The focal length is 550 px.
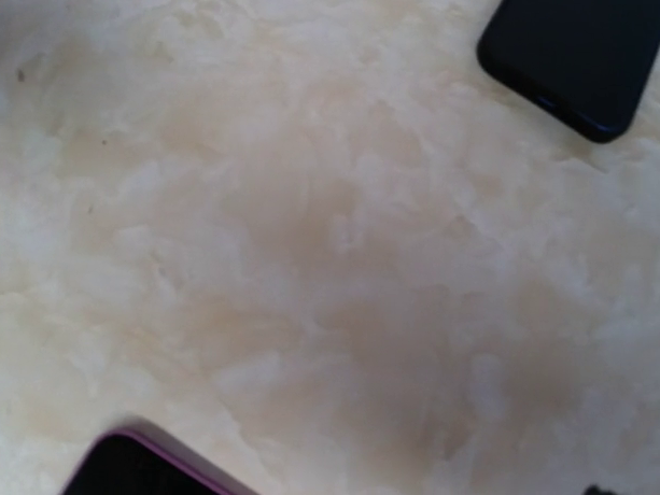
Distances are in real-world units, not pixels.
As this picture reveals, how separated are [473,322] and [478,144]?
0.238 ft

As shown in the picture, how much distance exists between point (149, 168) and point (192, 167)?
1.6 cm

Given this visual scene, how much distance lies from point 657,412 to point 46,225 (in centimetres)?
25.6

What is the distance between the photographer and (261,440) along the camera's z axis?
186mm

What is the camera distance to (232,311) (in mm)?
194

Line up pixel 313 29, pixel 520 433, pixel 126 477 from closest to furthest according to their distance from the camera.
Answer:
pixel 126 477, pixel 520 433, pixel 313 29

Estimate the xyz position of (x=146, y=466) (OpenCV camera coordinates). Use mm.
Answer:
(-62, 74, 174)

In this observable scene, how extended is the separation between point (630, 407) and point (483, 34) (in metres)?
0.170

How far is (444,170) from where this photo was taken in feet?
0.706

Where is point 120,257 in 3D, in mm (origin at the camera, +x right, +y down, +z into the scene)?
(-77, 4, 193)

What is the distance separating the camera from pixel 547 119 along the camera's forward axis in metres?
0.226

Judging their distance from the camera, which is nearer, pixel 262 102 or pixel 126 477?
pixel 126 477

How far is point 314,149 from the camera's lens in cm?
21.0

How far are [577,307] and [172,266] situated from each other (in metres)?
0.159

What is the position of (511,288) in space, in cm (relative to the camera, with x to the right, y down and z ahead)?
(7.1, 1.6, 20.8)

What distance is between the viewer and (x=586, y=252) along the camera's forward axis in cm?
21.5

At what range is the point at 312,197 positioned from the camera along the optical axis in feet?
0.676

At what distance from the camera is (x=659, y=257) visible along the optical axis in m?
0.220

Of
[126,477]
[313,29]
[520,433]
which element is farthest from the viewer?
[313,29]

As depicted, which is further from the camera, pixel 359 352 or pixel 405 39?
pixel 405 39

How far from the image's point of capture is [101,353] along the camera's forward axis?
0.606ft

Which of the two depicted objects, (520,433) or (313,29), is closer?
(520,433)

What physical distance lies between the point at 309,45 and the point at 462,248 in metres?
0.103
